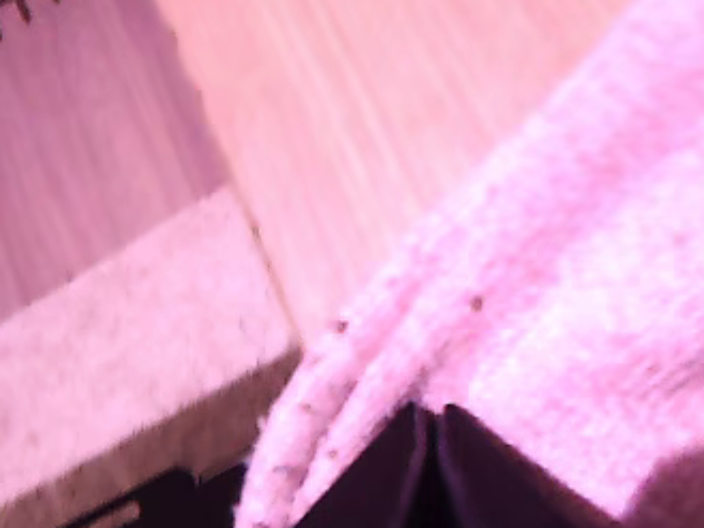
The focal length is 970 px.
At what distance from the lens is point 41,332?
1.095 m

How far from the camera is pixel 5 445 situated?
1.075 metres

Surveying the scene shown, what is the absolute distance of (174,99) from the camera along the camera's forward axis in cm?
110.7

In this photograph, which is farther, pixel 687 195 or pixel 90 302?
pixel 90 302

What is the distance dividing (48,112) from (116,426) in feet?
1.291

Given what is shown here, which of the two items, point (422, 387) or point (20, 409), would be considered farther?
point (20, 409)

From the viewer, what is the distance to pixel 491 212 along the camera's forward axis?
126mm

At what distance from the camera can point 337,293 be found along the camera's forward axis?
0.150 meters

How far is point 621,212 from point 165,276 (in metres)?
0.957

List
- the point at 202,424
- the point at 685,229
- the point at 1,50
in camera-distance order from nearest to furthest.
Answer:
1. the point at 685,229
2. the point at 202,424
3. the point at 1,50

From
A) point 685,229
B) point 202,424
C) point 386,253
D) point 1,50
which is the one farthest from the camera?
point 1,50

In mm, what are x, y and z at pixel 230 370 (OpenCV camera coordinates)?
(-123, 108, 995)

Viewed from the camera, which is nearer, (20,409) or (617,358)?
(617,358)

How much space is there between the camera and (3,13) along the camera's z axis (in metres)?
1.231

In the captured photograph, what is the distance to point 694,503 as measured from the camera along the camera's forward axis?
0.114m

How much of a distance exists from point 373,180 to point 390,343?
0.110 feet

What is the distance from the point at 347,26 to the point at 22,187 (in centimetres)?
107.4

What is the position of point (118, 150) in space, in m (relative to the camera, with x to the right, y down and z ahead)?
(-0.265, -0.130, 1.120)

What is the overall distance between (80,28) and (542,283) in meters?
1.147

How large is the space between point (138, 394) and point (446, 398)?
93.8 cm

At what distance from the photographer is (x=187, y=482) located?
92.5cm

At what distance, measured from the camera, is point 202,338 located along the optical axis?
101.5 centimetres

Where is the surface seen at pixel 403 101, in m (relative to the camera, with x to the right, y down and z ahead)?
(0.008, -0.026, 0.153)
